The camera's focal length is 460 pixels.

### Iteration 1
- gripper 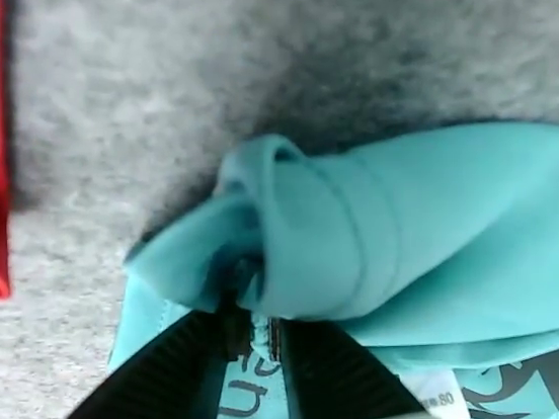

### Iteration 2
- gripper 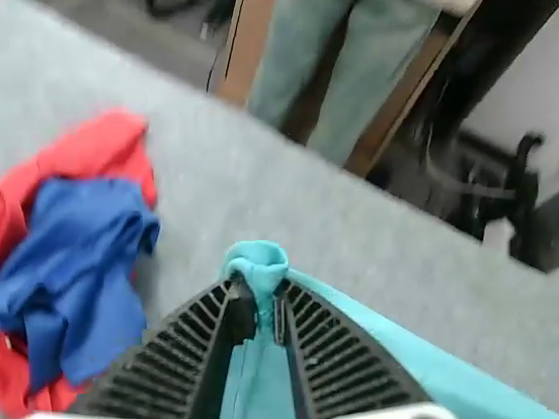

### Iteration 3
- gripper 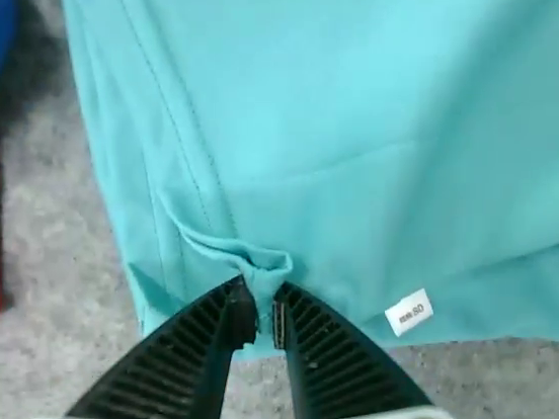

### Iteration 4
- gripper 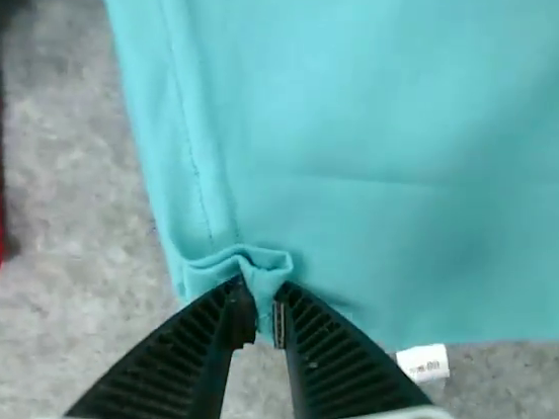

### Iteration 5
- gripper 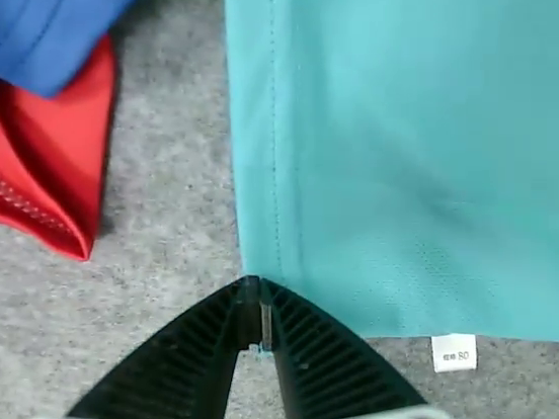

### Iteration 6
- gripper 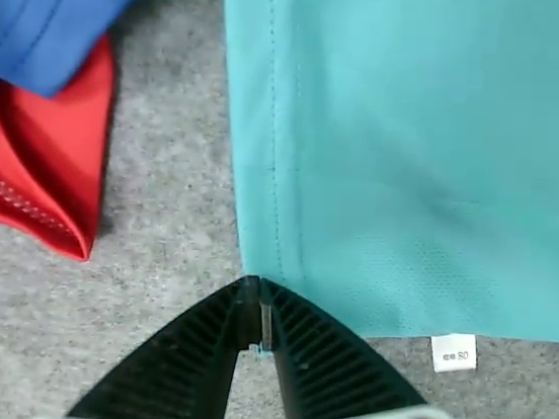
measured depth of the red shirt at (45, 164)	5.3 inches
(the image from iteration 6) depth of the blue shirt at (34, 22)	4.2 inches
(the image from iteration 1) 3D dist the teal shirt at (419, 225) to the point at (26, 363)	5.8 inches
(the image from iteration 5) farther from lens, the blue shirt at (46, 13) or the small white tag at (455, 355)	the small white tag
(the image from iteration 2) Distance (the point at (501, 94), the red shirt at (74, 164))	62.5 inches
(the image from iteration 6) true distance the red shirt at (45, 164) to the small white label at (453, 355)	6.1 inches
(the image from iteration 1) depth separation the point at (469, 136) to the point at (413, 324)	1.1 inches
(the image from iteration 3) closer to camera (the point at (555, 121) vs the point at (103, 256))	the point at (555, 121)
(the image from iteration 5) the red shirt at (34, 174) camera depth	5.2 inches
